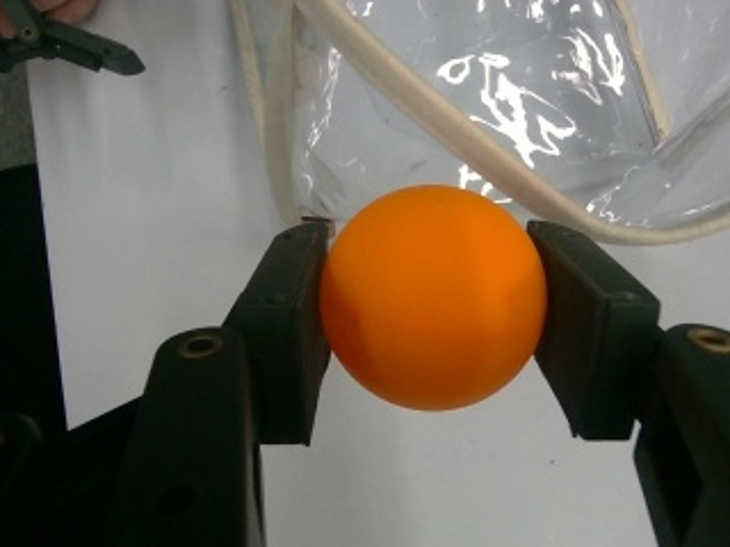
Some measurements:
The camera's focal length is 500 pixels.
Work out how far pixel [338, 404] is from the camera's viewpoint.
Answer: around 30.4 centimeters
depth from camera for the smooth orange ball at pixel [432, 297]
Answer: around 8.7 centimeters
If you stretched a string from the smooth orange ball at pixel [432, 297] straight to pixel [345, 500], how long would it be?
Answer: around 25.1 centimeters
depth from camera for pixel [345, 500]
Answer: around 29.9 centimeters
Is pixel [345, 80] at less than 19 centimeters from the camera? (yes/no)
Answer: no
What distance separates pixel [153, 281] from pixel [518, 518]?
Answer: around 26.9 centimeters
